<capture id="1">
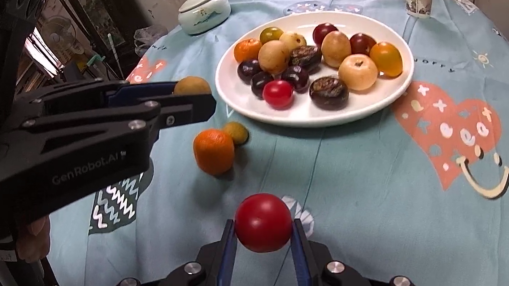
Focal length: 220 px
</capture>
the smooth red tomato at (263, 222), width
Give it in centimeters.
2.9 centimeters
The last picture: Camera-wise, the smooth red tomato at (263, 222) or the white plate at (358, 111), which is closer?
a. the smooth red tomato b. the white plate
a.
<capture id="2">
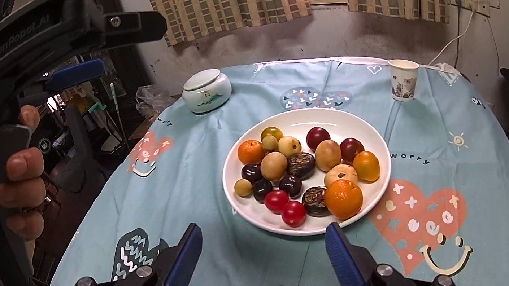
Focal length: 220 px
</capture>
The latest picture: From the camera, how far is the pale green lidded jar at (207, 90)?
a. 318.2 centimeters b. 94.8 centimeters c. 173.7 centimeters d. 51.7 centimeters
d.
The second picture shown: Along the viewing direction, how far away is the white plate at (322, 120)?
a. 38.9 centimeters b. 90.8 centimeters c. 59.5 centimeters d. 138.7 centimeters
a.
